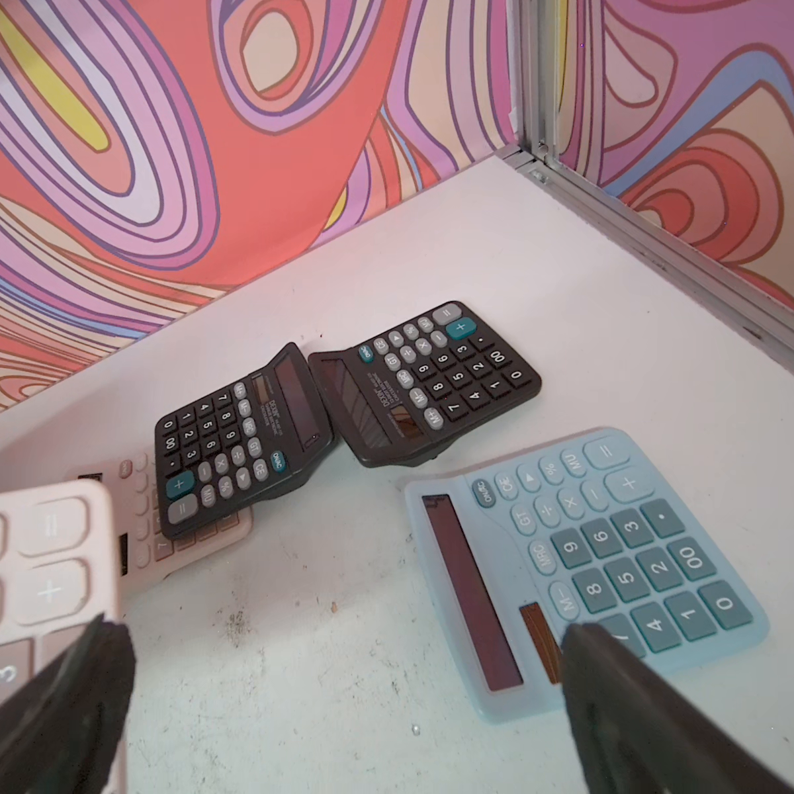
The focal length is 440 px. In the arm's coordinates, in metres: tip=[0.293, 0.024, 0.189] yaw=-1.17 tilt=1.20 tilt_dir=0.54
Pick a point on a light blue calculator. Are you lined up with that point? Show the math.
Light blue calculator: at (599, 563)
Spot straight below the gripper: (468, 742)
Offset right in the image ≈ 0.082 m
Offset up in the image ≈ 0.071 m
Image right, in the arm's axes = (cos(yaw), sin(yaw)) = (cos(-1.17), sin(-1.17)) = (0.390, -0.921)
Image up, in the arm's axes = (-sin(yaw), cos(yaw)) = (0.921, 0.390)
Move = offset right · image right + offset up · image up = 0.082 · (0.390, -0.921) + 0.071 · (0.921, 0.390) = (0.097, -0.048) m
Goal = tip + move = (0.293, 0.024) + (0.097, -0.048) = (0.390, -0.024) m
Length of the move = √(0.097² + (-0.048)²) = 0.108 m
Lined up (within 0.02 m)? 0.108 ≥ 0.02, so no
